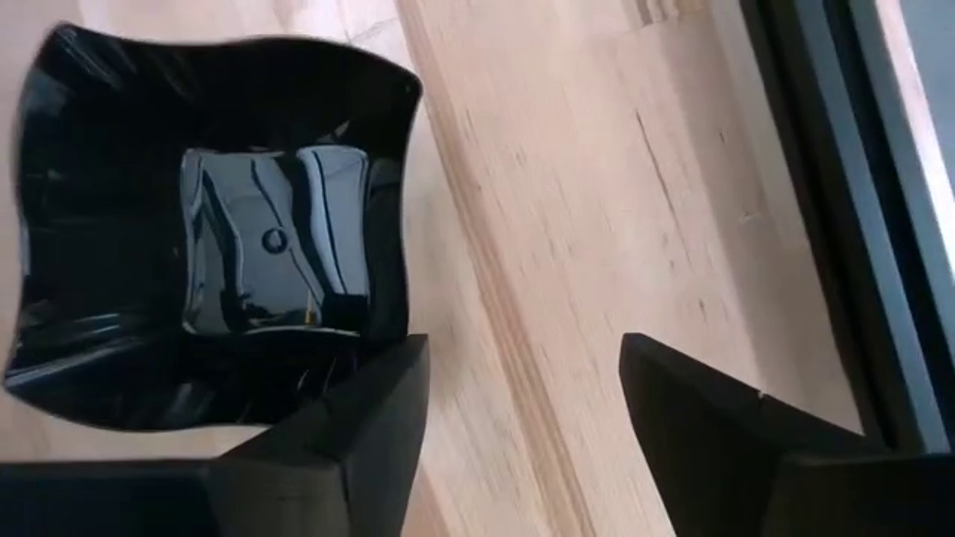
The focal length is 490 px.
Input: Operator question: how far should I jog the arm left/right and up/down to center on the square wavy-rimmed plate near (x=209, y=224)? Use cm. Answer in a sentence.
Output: I'd say 9.0 cm left and 2.0 cm up.
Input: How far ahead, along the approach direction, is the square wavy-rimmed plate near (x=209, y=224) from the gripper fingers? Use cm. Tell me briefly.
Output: Around 3.7 cm to go.
